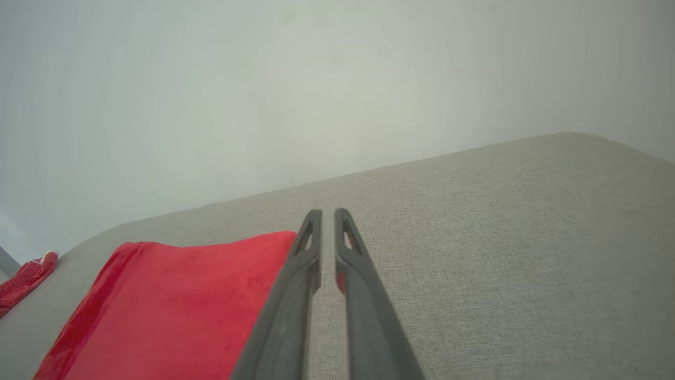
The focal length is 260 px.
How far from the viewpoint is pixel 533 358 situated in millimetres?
153

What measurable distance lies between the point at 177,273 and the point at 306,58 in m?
0.47

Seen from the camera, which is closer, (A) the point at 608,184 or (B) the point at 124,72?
(A) the point at 608,184

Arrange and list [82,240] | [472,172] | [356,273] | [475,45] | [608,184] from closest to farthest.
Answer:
1. [356,273]
2. [608,184]
3. [472,172]
4. [475,45]
5. [82,240]

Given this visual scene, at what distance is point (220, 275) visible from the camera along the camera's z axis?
0.24 m

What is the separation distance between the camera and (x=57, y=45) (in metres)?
0.54

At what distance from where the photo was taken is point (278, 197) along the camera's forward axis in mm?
439

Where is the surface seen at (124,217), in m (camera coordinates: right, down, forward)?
(-0.628, 0.024, 0.744)

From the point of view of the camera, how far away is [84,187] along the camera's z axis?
0.71 meters

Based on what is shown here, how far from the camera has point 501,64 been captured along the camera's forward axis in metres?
0.50

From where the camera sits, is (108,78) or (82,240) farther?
(82,240)

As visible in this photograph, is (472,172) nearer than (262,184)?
Yes

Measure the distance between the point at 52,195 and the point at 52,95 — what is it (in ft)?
1.01

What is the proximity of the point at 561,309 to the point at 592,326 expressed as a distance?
18 millimetres

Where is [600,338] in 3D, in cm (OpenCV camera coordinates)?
(16.2, 8.0, 15.1)

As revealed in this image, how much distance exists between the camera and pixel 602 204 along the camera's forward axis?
24.0 cm

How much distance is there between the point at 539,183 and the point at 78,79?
36.57 inches

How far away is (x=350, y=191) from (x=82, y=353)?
334mm

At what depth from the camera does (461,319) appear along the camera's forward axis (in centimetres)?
18.4

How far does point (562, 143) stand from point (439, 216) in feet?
0.86

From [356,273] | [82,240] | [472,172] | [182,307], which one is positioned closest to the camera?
[356,273]

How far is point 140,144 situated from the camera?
64.0cm

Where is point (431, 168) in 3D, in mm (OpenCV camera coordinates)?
(141, -63, 395)
